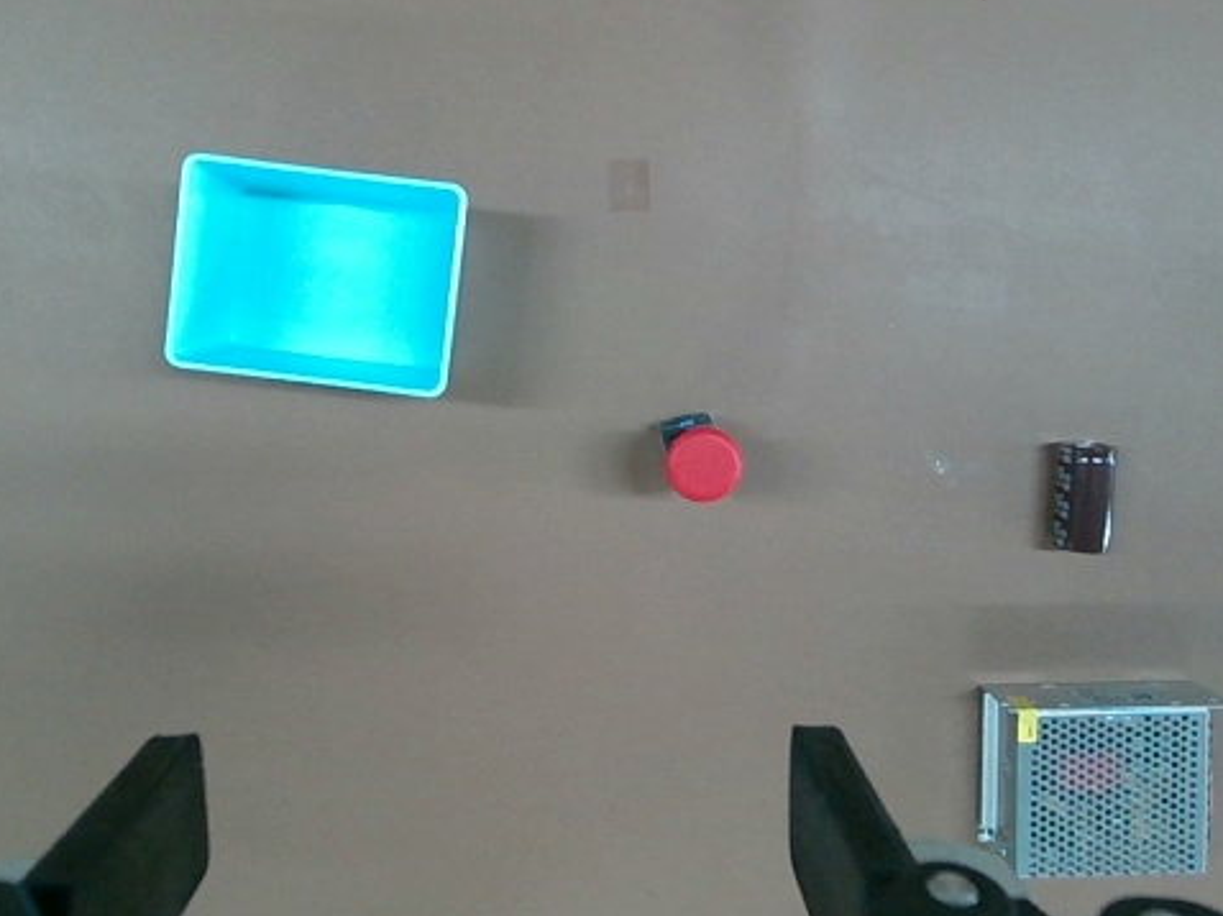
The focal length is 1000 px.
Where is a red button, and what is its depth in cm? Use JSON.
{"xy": [702, 459], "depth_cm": 50.9}
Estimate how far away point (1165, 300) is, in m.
0.579
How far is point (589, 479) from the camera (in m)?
0.583
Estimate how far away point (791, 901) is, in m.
0.601
